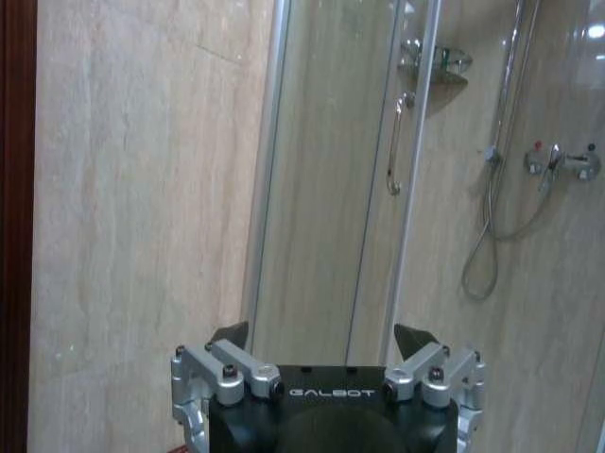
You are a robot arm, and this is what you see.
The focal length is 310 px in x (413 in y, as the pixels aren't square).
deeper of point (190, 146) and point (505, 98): Point (505, 98)
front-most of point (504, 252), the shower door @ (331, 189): The shower door @ (331, 189)
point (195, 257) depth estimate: 32 inches
